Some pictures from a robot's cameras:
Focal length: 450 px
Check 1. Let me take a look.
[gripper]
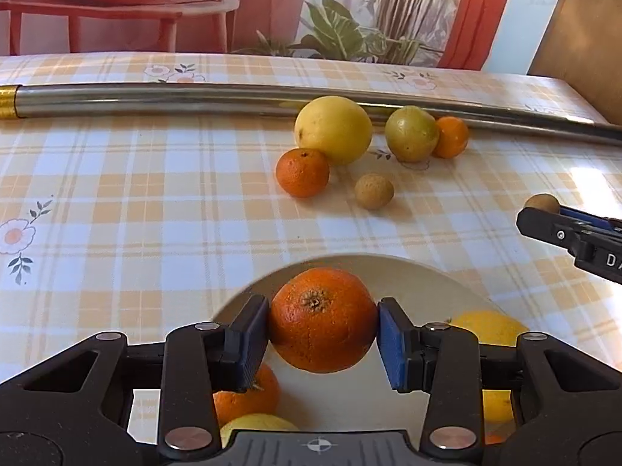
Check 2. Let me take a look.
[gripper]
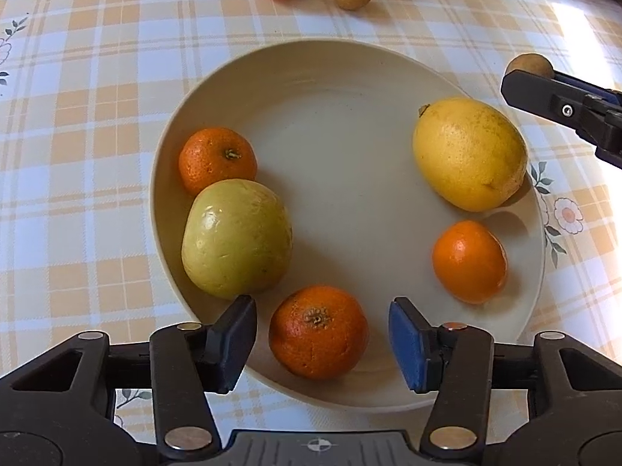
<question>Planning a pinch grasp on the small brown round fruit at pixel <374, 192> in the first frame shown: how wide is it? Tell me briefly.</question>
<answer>About 3.0 centimetres.</answer>
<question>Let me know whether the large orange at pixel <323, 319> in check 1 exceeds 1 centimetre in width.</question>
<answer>yep</answer>
